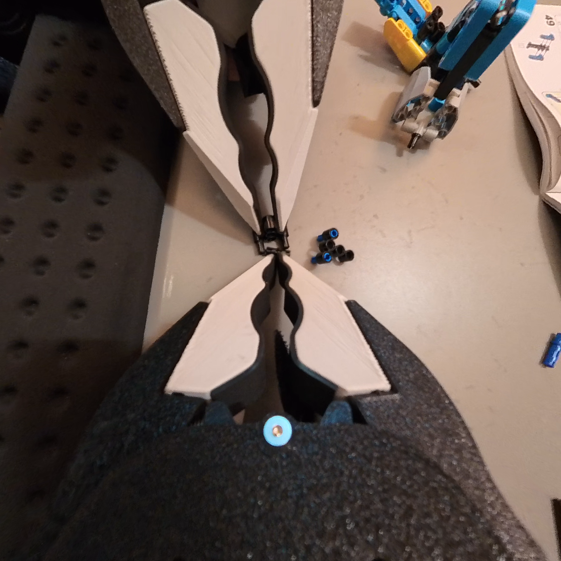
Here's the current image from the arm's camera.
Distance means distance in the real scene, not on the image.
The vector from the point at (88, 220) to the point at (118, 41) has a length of 12.7 cm.
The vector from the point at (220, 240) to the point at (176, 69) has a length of 8.5 cm.
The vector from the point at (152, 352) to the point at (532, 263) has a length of 24.2 cm.
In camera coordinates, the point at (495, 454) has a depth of 14.2 cm.
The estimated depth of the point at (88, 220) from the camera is 13.4 cm.
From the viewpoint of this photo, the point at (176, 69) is 9.8 cm away.
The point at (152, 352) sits 7.4 cm from the camera.
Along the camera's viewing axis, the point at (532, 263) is 16.8 cm out.
